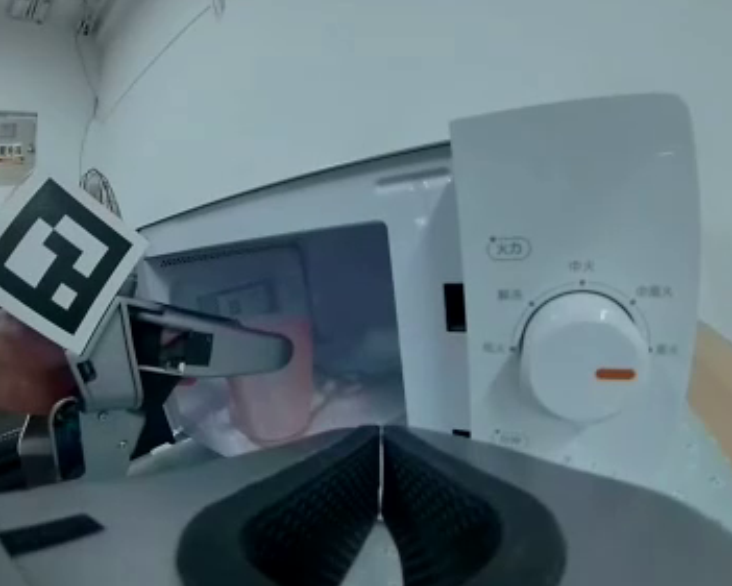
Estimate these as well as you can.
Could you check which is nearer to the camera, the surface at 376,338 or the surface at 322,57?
The surface at 376,338.

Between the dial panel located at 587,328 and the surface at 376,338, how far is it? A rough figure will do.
41cm.

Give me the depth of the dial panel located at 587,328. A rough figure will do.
8cm.

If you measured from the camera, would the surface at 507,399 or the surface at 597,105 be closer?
The surface at 597,105.

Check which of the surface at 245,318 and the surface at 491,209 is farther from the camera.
The surface at 245,318.

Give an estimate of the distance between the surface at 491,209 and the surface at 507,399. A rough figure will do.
7cm.

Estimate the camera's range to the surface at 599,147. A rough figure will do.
7cm.

